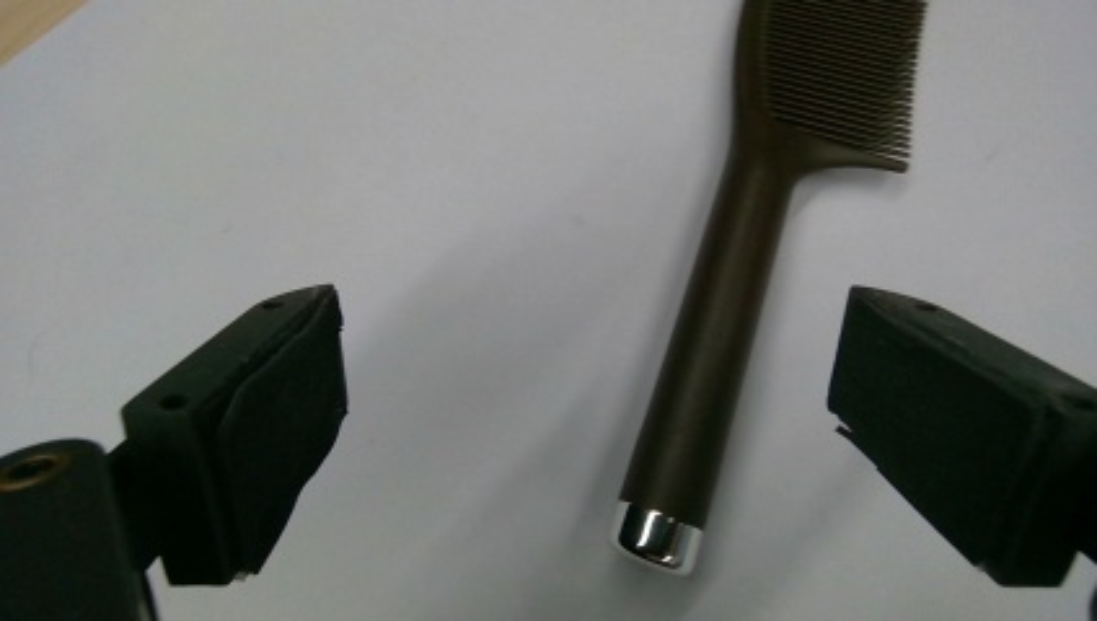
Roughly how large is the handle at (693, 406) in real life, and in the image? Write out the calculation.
Actual size ≈ 9.9 cm
Opposite edges: (647, 560), (766, 164)
Size in pixels = √((766 − 647)² + (560 − 164)²) = 413 px
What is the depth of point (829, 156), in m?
0.14
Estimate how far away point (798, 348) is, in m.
0.14
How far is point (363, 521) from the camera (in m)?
0.14
